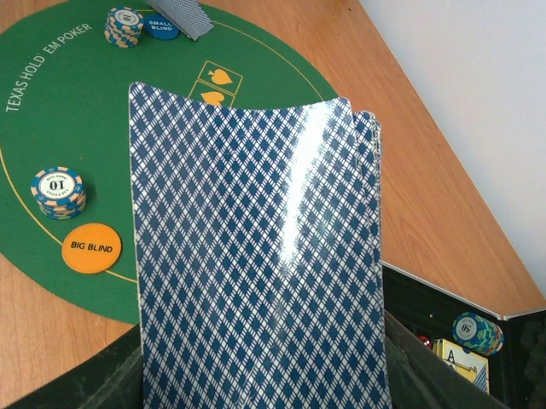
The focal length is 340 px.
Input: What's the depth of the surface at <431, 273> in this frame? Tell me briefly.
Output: Looks like 44.4 cm.
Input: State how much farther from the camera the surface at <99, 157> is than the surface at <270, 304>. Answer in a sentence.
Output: My estimate is 28.0 cm.
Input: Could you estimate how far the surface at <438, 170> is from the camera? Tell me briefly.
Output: Roughly 55.0 cm from the viewpoint.
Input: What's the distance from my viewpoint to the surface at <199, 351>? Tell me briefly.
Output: Looks like 6.9 cm.
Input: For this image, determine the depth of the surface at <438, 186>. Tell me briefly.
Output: Close to 53.2 cm.
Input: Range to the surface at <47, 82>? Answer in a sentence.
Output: It's about 37.3 cm away.
